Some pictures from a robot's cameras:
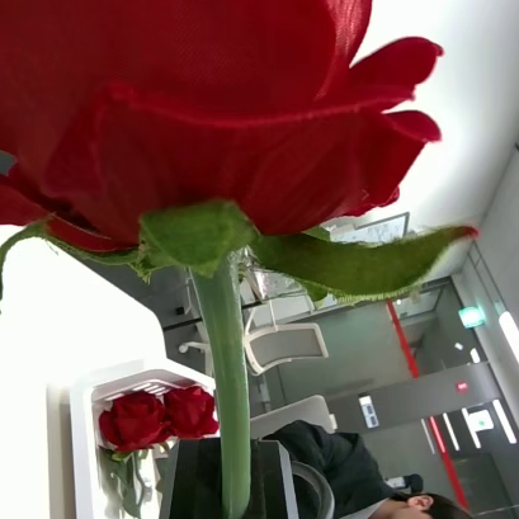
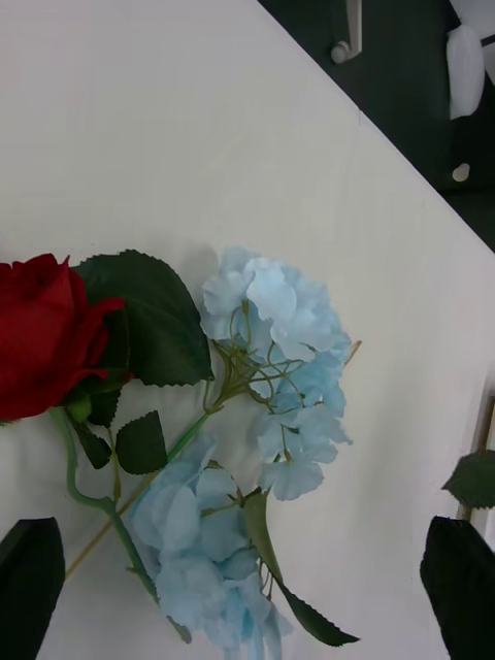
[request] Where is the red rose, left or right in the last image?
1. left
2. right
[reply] 1
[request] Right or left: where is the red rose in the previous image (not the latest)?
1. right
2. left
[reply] 2
